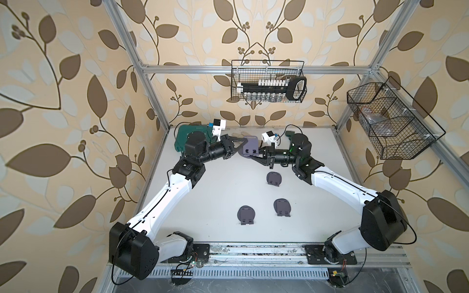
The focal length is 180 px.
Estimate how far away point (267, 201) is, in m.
0.907
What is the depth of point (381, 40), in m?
0.838
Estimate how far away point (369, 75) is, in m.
0.931
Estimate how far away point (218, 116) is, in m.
1.190
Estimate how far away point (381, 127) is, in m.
0.724
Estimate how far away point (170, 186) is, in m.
0.503
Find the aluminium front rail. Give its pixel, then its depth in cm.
(218, 255), 77.1 cm
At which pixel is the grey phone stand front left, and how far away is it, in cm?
(246, 214), 85.5 cm
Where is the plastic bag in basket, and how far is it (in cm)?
(381, 125), 71.3 cm
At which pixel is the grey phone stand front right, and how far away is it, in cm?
(282, 206), 88.0 cm
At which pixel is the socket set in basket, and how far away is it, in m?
(293, 88), 0.840 m
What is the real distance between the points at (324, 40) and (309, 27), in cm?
10.0
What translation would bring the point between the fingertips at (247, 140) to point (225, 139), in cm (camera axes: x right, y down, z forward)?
-7.6, -0.2, -6.9
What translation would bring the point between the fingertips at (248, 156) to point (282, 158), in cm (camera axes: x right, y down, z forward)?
12.4, 0.3, -3.8
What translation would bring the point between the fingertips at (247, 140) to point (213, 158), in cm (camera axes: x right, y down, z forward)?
-11.9, 6.4, -5.7
